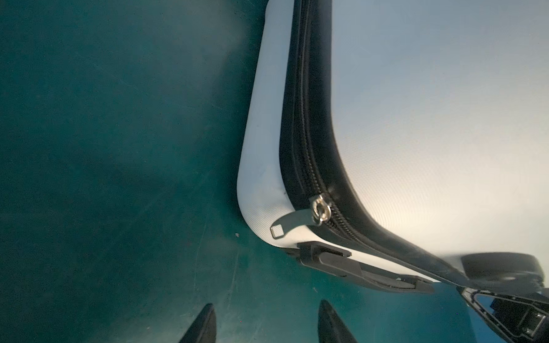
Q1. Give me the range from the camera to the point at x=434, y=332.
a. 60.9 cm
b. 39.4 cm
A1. b. 39.4 cm

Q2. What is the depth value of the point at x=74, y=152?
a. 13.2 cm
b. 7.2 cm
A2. a. 13.2 cm

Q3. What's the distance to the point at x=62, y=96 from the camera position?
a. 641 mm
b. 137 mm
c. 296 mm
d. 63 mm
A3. b. 137 mm

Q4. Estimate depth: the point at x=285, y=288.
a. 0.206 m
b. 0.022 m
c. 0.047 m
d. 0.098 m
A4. a. 0.206 m

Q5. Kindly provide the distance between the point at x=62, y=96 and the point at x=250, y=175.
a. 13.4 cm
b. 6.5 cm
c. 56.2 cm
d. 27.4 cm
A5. a. 13.4 cm

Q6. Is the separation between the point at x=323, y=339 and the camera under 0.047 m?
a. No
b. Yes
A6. a. No

